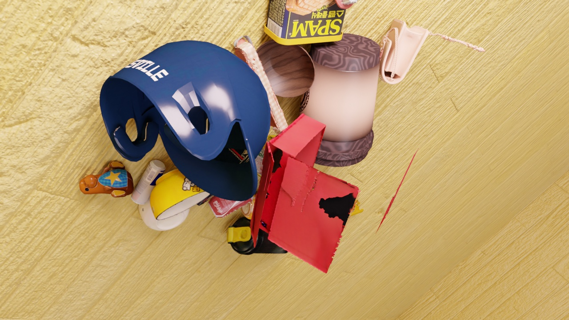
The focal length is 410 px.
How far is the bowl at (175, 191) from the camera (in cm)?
78.6
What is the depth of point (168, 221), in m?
0.84
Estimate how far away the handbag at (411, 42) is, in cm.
80.8
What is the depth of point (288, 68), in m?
0.74
